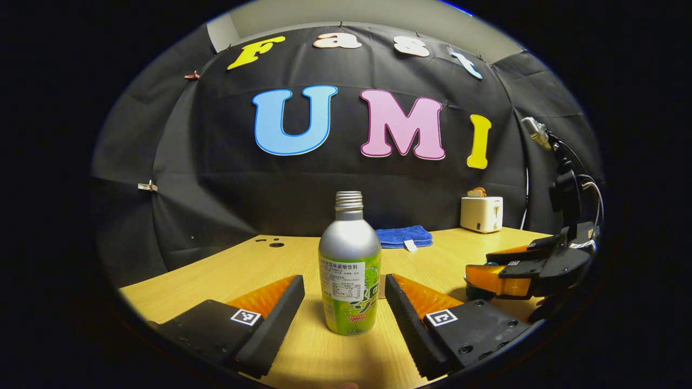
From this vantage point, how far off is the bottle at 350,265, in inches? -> About 5.9in.
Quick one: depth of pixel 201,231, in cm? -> About 52.6cm.
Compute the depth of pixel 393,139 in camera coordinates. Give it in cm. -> About 59.0cm.
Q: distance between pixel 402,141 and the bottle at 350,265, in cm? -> About 57.9cm.
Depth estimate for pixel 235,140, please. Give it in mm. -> About 537mm.
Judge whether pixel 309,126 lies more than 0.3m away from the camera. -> Yep.
